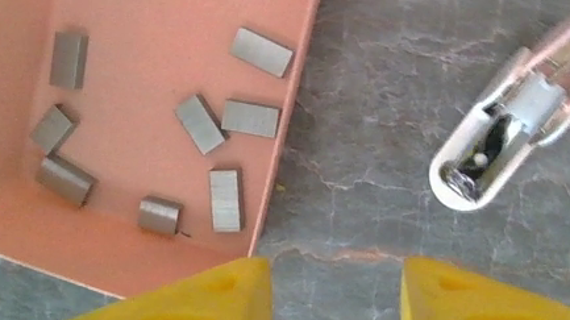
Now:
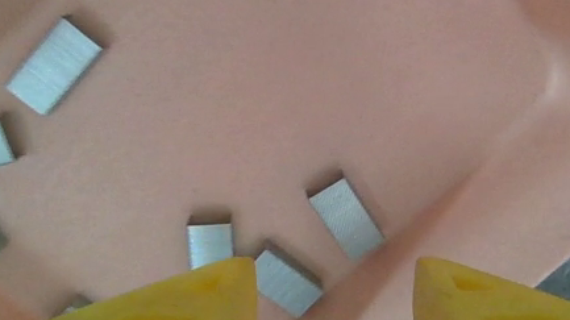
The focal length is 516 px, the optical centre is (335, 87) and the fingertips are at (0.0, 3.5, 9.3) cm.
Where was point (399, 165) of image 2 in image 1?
[277, 3]
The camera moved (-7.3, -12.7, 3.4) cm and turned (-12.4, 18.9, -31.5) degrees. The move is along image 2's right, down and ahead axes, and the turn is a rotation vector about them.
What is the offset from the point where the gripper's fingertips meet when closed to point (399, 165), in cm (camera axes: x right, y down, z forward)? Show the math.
In image 1: (277, 3)
Lens distortion: small
Without the rotation = (277, 3) rotated by (12.4, -18.9, 31.5) degrees = (186, -197)
Shift in y = -197 - 165 = -362 px
Pixels from centre = -197 - 87 = -284 px
Depth = (focal length * move down - pixels from centre * move ahead) / shift = (516 * (-12.7) - (-284) * 3.4) / (-362) = (-6553.2 - (-965.6)) / (-362) = -5587.6 / (-362) = 15.4 cm
Right of the camera = (x - centre x) * depth / focal length = (399 - 335) * 15.4 / 516 = 1.9 cm
Down from the camera = (y - centre y) * depth / focal length = (165 - 87) * 15.4 / 516 = 2.3 cm
Offset = (right, down, depth) - fingertips = (1.9, 2.3, 15.4) - (0.0, 3.5, 9.3) = (1.9, -1.2, 6.1) cm
Would the fingertips close on that exact spot? no
